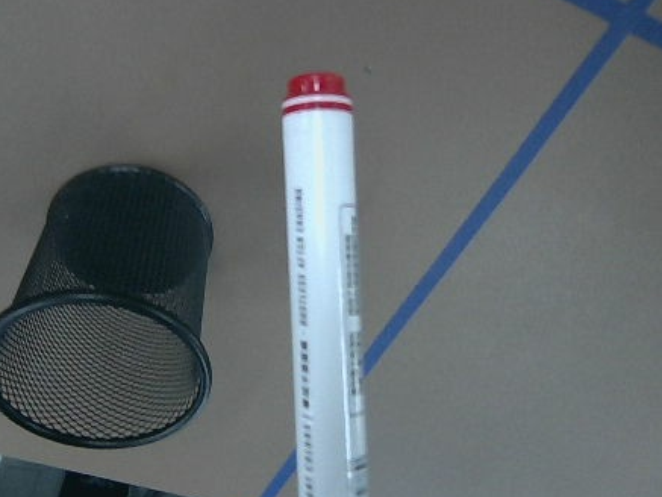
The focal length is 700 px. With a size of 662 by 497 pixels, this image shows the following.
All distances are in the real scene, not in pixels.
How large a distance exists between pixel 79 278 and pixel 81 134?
8.5 centimetres

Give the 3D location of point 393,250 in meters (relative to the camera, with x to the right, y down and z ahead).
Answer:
(0.033, 0.001, 0.376)

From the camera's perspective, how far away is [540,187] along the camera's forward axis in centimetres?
35.8

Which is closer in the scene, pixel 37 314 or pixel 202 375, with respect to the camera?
pixel 202 375

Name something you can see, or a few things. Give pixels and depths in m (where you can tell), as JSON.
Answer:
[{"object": "red pen", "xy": [321, 317], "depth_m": 0.132}, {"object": "mesh cup", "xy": [128, 241]}]

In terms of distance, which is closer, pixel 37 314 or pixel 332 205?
pixel 332 205

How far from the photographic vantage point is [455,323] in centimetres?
41.2

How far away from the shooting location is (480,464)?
0.498 meters

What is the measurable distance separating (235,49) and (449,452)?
31.6 centimetres

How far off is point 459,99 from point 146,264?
0.522 feet

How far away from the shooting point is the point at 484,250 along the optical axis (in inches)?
14.99

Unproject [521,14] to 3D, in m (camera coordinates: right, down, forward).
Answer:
(0.081, -0.100, 0.302)

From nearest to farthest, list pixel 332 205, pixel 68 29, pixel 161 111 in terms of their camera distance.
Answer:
pixel 332 205 < pixel 68 29 < pixel 161 111

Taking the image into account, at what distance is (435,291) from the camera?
39.6 centimetres

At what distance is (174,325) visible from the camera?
10.23 inches

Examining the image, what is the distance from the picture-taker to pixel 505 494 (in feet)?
1.717

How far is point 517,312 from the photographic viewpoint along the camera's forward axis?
1.349 feet

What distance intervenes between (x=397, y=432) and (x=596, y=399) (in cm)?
12.8
